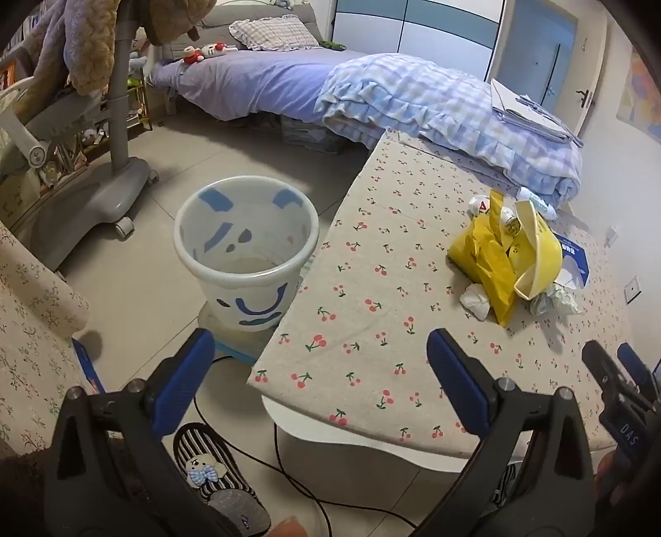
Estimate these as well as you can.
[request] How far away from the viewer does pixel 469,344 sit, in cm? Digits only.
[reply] 21.8
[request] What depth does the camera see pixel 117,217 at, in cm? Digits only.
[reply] 60.5
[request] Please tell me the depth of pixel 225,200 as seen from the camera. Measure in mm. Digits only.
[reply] 366
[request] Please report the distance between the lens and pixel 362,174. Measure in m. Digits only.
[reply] 0.385
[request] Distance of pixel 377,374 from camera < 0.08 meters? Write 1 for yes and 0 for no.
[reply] 0
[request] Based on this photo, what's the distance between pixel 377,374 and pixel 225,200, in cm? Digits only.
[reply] 32.1
